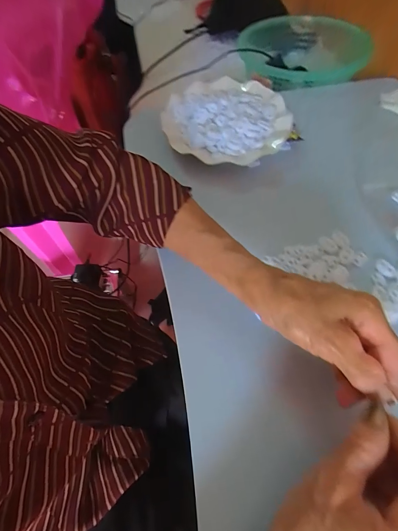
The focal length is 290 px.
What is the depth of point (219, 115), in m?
0.398
